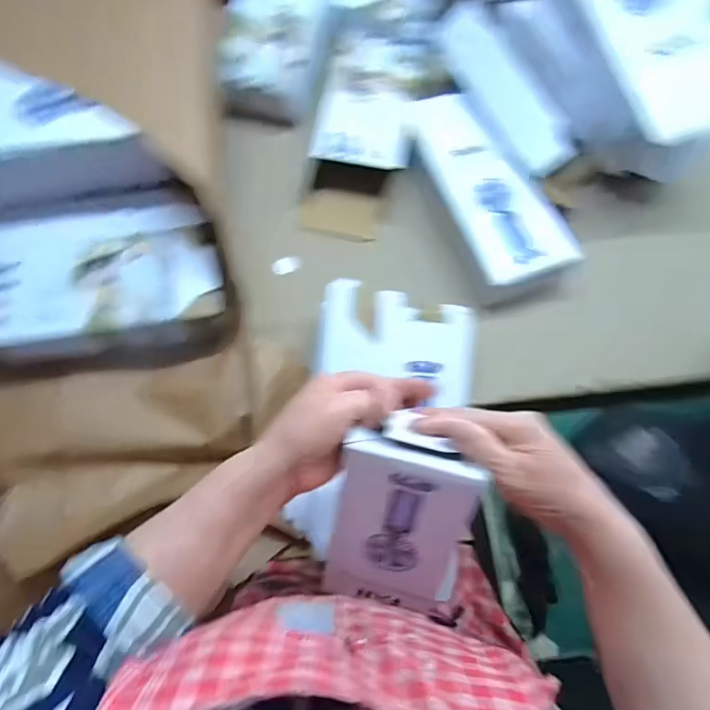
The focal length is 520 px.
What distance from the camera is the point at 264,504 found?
34.8 cm

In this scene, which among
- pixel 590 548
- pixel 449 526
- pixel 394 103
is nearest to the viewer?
pixel 590 548

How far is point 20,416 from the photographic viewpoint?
19.59 inches

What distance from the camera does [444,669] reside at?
298 mm

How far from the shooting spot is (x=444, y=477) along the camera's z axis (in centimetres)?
35.8

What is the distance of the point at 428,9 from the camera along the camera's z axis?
2.281 feet

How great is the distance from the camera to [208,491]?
13.60 inches

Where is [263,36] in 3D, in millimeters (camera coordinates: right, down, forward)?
(-114, -386, 654)

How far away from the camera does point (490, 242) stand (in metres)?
0.586

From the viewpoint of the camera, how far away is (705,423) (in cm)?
57.9

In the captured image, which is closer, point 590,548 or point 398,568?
point 590,548

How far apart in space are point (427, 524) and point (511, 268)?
1.018ft

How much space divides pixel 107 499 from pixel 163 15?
495mm

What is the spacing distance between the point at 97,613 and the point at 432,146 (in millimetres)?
575

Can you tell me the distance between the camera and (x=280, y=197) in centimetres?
64.8

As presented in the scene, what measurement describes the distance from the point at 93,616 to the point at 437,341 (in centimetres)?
38.5

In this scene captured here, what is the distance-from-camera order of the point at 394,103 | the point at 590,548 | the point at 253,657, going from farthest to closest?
1. the point at 394,103
2. the point at 590,548
3. the point at 253,657

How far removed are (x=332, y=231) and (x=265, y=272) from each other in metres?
0.095

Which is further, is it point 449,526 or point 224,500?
point 449,526

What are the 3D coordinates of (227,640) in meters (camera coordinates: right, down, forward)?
(-0.071, 0.160, 0.272)

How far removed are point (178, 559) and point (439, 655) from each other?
0.584 feet

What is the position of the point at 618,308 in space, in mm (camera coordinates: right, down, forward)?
(486, -83, 1003)
